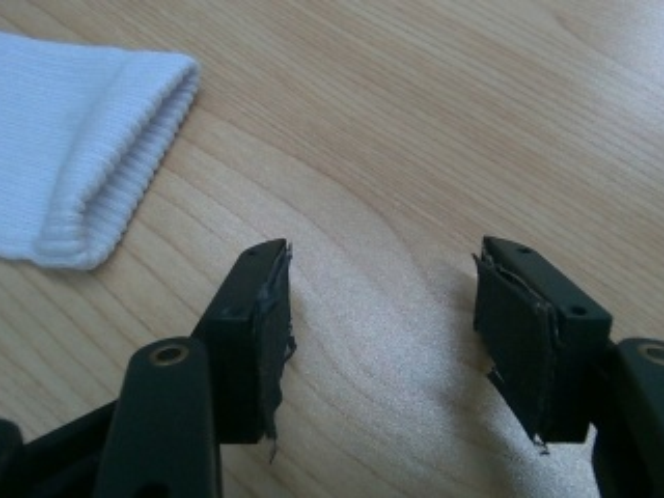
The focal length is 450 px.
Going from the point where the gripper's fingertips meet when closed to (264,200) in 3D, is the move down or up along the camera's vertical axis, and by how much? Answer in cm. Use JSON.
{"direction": "up", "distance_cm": 2.2}

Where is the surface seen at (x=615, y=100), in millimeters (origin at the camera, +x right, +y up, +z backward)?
(87, 46, -135)

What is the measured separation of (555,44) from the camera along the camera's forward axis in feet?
0.476

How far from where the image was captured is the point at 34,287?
0.118m

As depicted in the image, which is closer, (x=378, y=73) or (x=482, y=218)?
(x=482, y=218)

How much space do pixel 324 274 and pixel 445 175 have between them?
45mm

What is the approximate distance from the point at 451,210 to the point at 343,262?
0.109 ft

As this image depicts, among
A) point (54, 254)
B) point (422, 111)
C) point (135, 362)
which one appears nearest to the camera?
point (135, 362)

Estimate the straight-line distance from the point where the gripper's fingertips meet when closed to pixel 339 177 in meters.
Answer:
0.034

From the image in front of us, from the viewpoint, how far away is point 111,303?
115 mm

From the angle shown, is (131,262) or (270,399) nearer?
(270,399)

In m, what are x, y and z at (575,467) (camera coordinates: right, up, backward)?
(0.053, -0.047, -0.095)

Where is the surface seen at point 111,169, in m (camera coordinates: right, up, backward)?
(-0.057, 0.020, -0.117)

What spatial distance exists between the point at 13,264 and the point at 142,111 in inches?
2.09

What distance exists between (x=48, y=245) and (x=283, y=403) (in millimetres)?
69

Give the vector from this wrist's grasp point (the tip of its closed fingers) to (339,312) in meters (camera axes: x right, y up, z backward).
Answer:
(-0.010, -0.007, 0.000)

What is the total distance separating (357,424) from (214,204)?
0.069m

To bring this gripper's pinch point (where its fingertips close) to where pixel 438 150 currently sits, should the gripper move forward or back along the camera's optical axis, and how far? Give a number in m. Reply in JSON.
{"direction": "forward", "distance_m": 0.018}

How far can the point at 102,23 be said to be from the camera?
0.158m

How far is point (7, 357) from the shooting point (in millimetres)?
111

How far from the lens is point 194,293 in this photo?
0.379ft

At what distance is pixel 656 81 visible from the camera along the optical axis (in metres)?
0.137

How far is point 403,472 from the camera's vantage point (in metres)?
0.097

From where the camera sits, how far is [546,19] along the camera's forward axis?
15.0 cm

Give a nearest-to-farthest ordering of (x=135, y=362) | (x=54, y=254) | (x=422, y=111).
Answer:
1. (x=135, y=362)
2. (x=54, y=254)
3. (x=422, y=111)

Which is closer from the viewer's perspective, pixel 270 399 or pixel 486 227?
pixel 270 399

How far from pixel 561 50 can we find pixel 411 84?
5.1 centimetres
